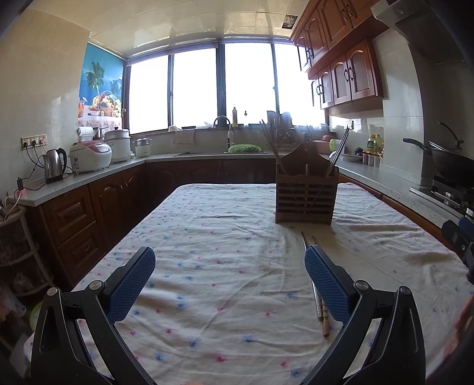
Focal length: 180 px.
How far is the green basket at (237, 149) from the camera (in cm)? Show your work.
Real size ≈ 28.6 cm
Edge pixels: (228, 149), (260, 148)
Size in pixels = √((260 - 228)² + (149 - 148)²) = 32 px
Depth = focal length × real size / size in pixels = 180 × 28.6 / 32 = 160.9 cm
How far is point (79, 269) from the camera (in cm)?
70.6
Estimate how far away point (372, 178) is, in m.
0.61
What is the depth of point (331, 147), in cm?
131.5
